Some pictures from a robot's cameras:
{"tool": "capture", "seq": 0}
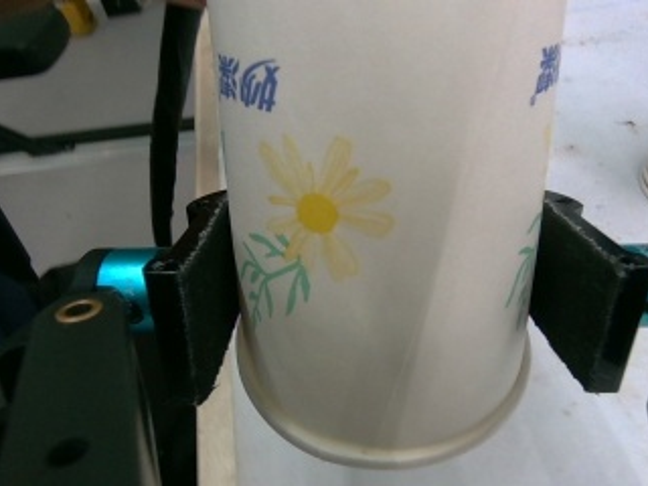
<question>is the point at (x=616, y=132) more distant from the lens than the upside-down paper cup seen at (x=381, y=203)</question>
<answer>Yes</answer>
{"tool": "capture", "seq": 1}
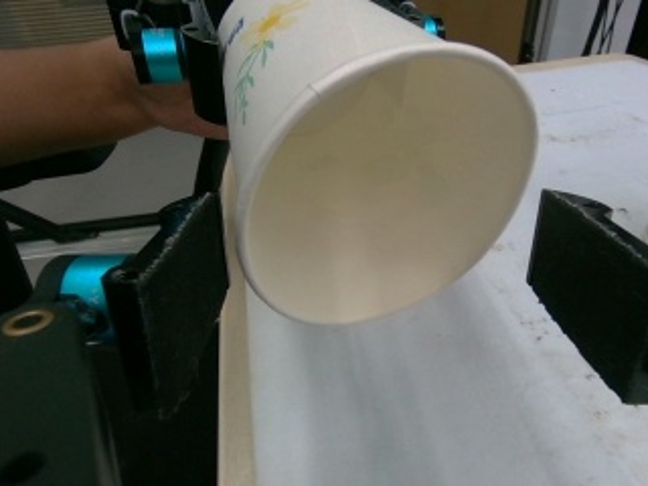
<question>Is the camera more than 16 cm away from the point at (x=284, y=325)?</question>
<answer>Yes</answer>
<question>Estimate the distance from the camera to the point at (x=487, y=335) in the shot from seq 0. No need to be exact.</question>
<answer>That's 8 cm.</answer>
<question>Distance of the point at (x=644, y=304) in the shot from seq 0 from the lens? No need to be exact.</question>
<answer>The depth is 7 cm.</answer>
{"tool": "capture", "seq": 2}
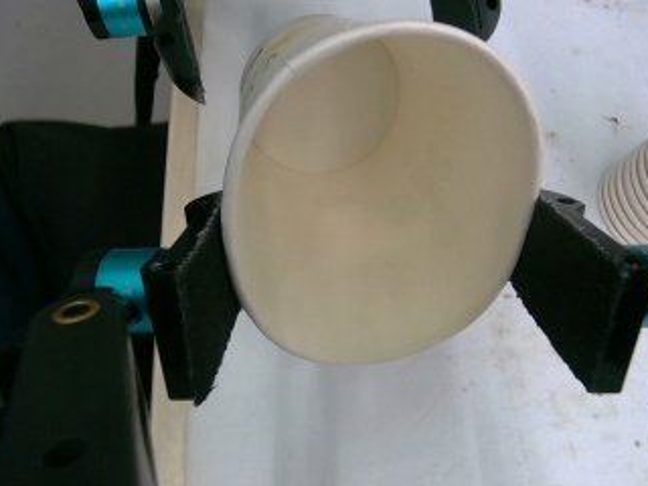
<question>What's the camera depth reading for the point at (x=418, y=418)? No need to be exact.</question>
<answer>Close to 19 cm.</answer>
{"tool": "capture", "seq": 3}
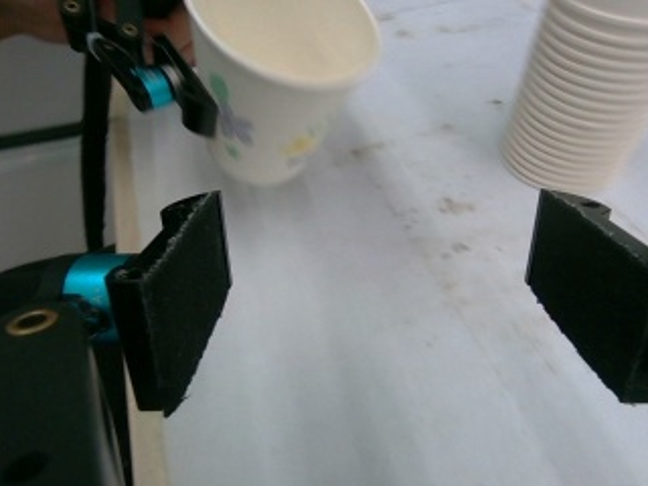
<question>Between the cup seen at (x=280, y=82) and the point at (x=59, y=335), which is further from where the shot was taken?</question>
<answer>My answer is the cup seen at (x=280, y=82).</answer>
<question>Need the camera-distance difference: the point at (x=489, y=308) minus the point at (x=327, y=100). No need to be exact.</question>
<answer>The point at (x=489, y=308) is 3 cm farther back.</answer>
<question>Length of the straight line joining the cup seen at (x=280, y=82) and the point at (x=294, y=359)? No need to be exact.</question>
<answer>It's about 12 cm.</answer>
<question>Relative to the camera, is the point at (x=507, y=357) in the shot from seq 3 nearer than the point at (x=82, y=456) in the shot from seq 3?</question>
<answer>No</answer>
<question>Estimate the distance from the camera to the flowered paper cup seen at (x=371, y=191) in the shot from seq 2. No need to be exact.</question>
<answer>It's 14 cm away.</answer>
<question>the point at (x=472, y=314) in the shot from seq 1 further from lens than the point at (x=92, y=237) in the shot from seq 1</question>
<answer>No</answer>
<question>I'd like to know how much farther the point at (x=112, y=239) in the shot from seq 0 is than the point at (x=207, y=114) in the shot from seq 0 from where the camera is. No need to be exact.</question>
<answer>The point at (x=112, y=239) in the shot from seq 0 is 84 cm farther back.</answer>
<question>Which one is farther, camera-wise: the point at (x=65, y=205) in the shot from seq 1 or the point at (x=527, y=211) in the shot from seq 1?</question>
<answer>That would be the point at (x=65, y=205) in the shot from seq 1.</answer>
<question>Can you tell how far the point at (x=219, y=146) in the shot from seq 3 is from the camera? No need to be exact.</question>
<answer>I'd estimate 21 cm.</answer>
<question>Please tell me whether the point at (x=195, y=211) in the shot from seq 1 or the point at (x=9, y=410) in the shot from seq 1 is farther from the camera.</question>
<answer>The point at (x=195, y=211) in the shot from seq 1, it's more distant.</answer>
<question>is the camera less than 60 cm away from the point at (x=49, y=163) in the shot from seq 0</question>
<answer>No</answer>
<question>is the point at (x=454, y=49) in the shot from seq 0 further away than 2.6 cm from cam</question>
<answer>Yes</answer>
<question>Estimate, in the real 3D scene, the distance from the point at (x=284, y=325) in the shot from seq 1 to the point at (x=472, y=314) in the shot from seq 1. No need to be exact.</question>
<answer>Looks like 10 cm.</answer>
